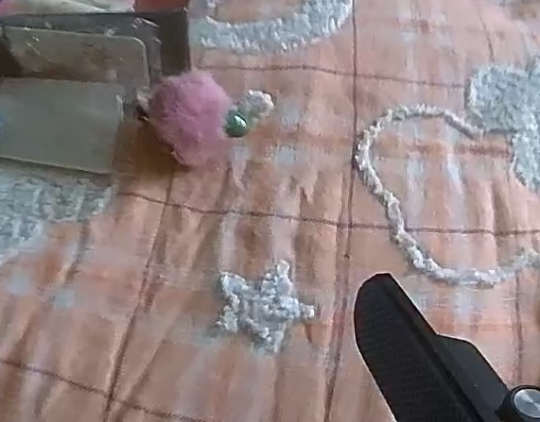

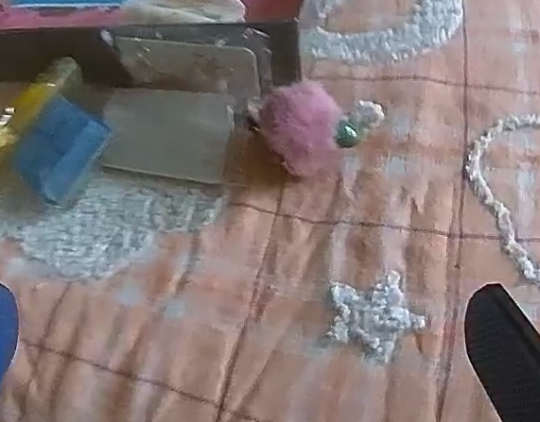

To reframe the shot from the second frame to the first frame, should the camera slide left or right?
Right.

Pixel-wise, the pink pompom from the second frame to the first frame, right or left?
Left.

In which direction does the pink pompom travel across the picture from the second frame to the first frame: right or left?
Left.

